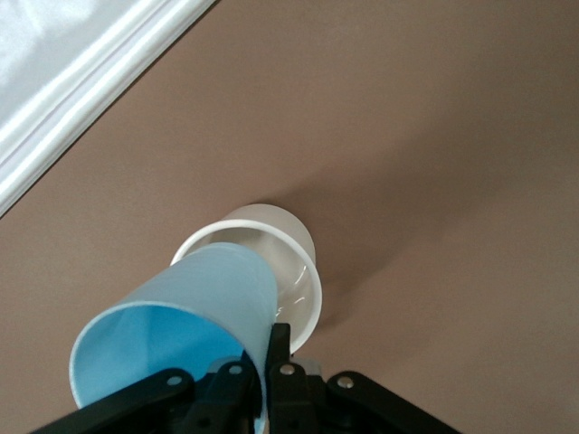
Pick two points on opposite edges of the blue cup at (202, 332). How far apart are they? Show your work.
Physical size ≈ 6.4 cm
Edges: (96, 316), (269, 342)
Size in the image = √((269 - 96)² + (342 - 316)²) = 175 px
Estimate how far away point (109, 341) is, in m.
0.143
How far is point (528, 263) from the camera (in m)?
0.277
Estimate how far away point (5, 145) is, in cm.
27.6
